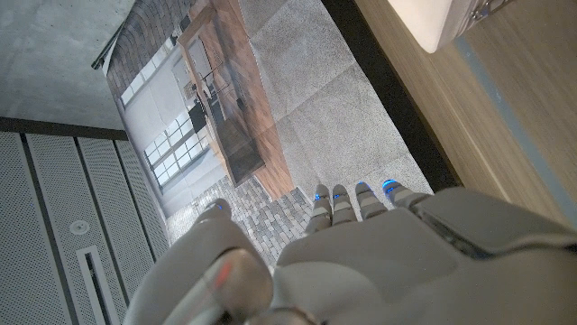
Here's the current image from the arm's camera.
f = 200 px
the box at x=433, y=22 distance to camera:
15.5 cm
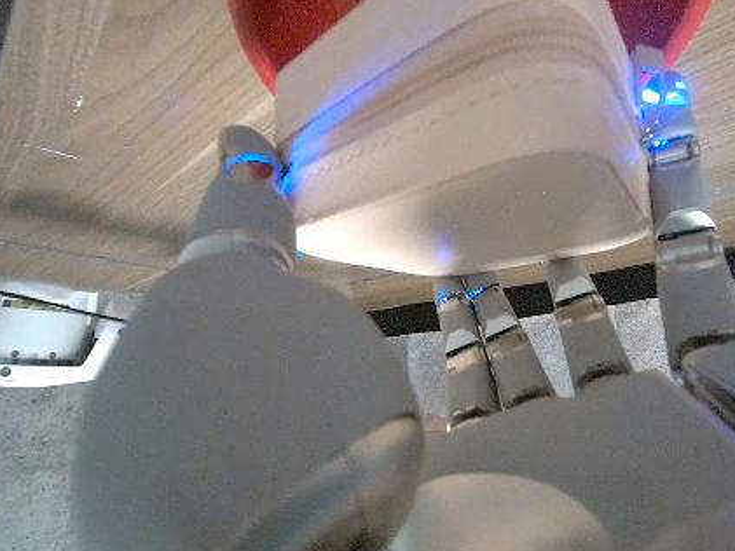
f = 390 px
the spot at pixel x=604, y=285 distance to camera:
62.3 cm
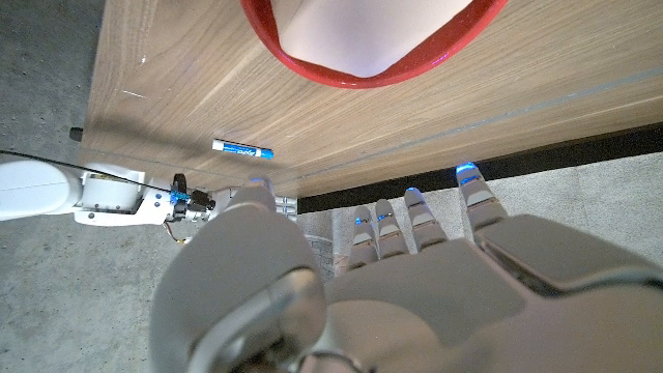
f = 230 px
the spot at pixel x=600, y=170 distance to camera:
44.8 cm
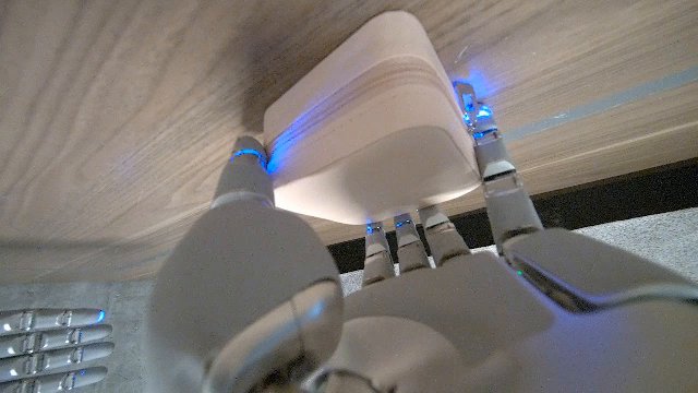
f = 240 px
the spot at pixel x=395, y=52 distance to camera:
8.2 cm
